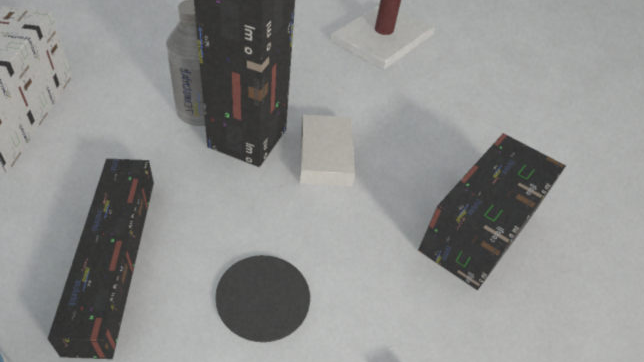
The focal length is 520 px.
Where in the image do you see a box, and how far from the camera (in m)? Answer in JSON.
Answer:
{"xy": [327, 150], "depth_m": 0.574}

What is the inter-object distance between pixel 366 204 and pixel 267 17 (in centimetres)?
22.0

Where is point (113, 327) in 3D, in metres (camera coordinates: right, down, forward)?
(-0.172, 0.121, 0.414)

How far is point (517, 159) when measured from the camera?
1.699 feet

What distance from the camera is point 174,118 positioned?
61.4cm

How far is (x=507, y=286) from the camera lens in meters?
0.508

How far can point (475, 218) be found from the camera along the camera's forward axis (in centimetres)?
46.3

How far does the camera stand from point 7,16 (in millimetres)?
562

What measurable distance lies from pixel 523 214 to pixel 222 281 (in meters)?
0.274

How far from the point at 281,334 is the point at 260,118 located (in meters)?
0.211

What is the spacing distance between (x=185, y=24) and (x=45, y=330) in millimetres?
325

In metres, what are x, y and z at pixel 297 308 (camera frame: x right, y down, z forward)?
(-0.022, 0.114, 0.463)

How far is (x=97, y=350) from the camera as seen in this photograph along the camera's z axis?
402mm

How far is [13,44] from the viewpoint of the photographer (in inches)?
20.85

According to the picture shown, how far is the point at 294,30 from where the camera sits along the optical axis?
761mm
